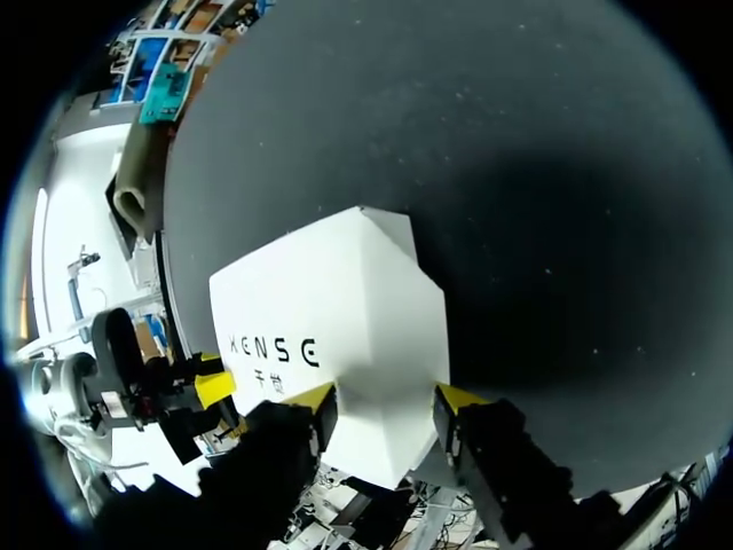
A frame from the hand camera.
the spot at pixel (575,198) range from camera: 7.9 centimeters.
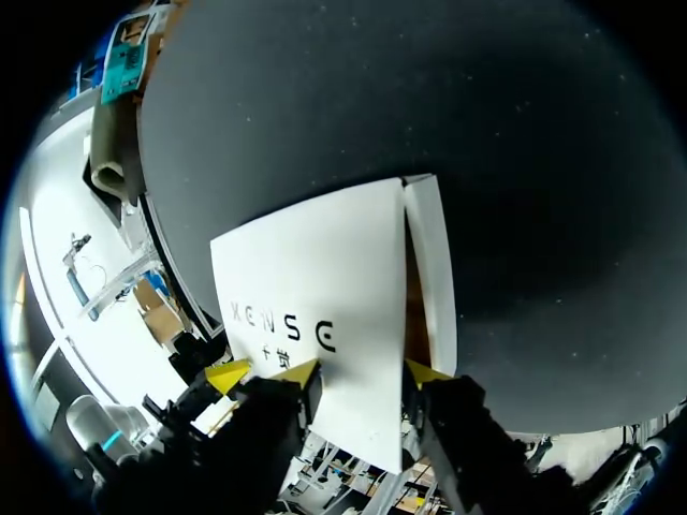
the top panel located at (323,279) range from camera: 10.3 centimeters.
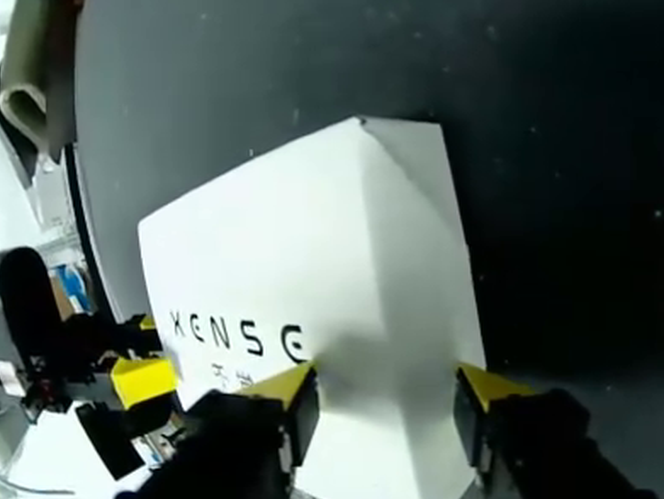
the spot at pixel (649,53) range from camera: 5.6 centimeters.
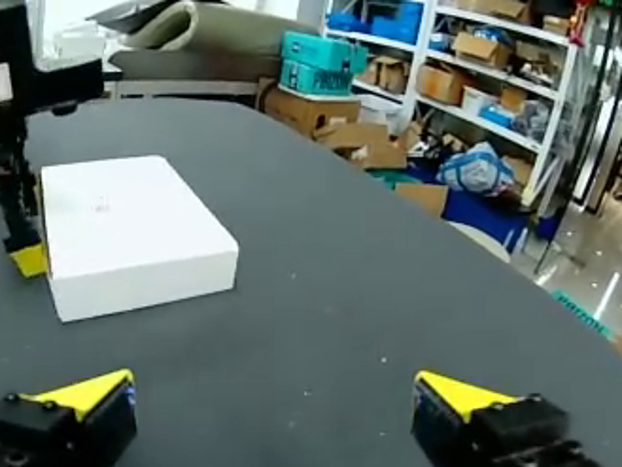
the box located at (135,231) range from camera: 28.4 centimeters.
